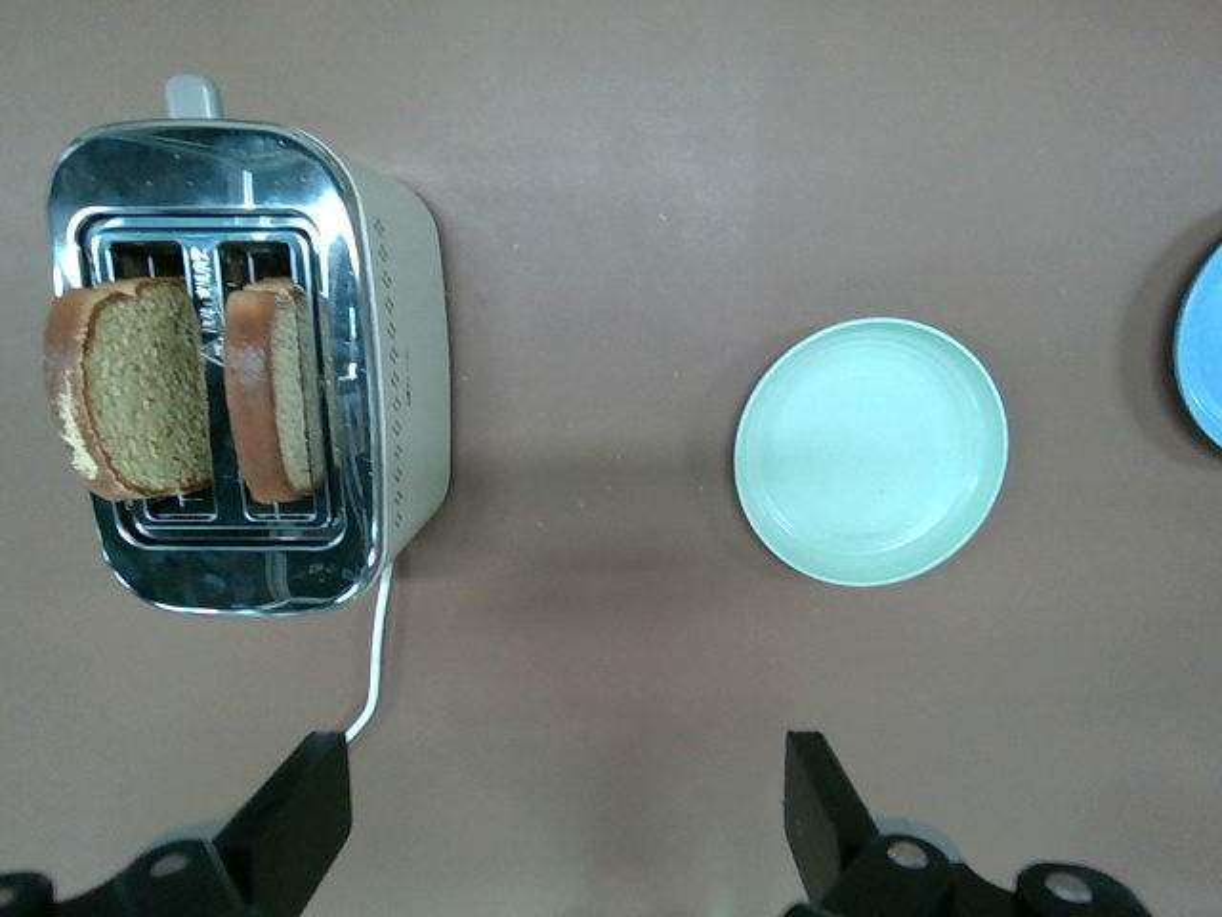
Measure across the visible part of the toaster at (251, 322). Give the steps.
Actual span ≈ 24.5 cm
Opposite edges: (234, 120), (277, 613)
Span in pixels = √((277 - 234)² + (613 - 120)²) = 495 px
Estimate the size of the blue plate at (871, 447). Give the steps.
Actual span ≈ 20.0 cm
Opposite edges: (772, 551), (969, 353)
Span in pixels = √((969 - 772)² + (551 - 353)²) = 279 px
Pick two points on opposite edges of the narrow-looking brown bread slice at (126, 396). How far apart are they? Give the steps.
Actual span ≈ 10.0 cm
Opposite edges: (114, 283), (138, 498)
Span in pixels = √((138 - 114)² + (498 - 283)²) = 216 px
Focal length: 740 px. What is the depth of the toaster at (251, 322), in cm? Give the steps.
Distance from the camera = focal length × actual span / span in pixels = 740 × 24.5 / 495 = 36.6 cm
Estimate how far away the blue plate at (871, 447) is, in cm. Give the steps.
Distance from the camera = focal length × actual span / span in pixels = 740 × 20.0 / 279 = 53.0 cm
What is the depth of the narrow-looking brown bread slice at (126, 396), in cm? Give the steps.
Distance from the camera = focal length × actual span / span in pixels = 740 × 10.0 / 216 = 34.3 cm
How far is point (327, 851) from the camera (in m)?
0.139
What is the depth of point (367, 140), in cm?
51.1
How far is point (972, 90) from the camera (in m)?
0.504
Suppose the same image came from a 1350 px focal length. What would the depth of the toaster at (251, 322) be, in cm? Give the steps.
Distance from the camera = focal length × actual span / span in pixels = 1350 × 24.5 / 495 = 66.8 cm
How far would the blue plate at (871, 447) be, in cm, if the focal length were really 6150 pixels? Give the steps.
Distance from the camera = focal length × actual span / span in pixels = 6150 × 20.0 / 279 = 440.9 cm
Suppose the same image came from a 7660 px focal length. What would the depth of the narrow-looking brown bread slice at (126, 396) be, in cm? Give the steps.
Distance from the camera = focal length × actual span / span in pixels = 7660 × 10.0 / 216 = 354.6 cm
